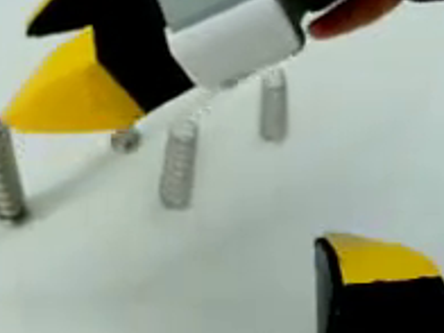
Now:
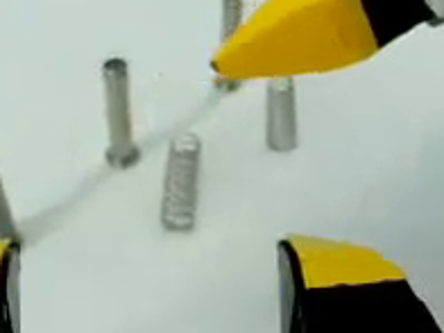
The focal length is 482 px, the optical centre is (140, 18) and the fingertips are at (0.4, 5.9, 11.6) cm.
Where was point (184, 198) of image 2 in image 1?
[182, 180]
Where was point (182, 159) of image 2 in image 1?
[180, 145]
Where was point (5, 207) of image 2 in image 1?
[17, 179]
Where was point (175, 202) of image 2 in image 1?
[174, 184]
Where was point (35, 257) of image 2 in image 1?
[42, 231]
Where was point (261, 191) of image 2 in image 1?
[253, 175]
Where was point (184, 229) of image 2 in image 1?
[181, 207]
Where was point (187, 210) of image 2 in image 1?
[185, 191]
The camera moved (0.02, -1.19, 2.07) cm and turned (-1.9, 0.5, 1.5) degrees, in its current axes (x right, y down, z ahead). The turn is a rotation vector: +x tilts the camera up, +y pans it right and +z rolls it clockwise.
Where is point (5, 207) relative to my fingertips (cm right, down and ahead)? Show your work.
Same point in image 1: (17, 179)
Lens distortion: too large to triangulate
Depth by eye ≈ 18.0 cm
Right of the camera ≈ -5.5 cm
Down from the camera ≈ 7.7 cm
From the fingertips = (right, down, depth) - fingertips = (-5.5, 7.7, 18.0) - (0.4, 5.9, 11.6) = (-5.9, 1.8, 6.4) cm
If I closed now, would that point be between the fingertips? no
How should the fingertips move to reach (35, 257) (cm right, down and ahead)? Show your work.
Same point in image 1: (42, 231)
Lens distortion: too large to triangulate
Depth by eye ≈ 18.5 cm
Right of the camera ≈ -4.5 cm
Down from the camera ≈ 10.2 cm
From the fingertips = (right, down, depth) - fingertips = (-4.5, 10.2, 18.5) - (0.4, 5.9, 11.6) = (-4.9, 4.3, 6.9) cm
If I closed now, would that point be between the fingertips? no
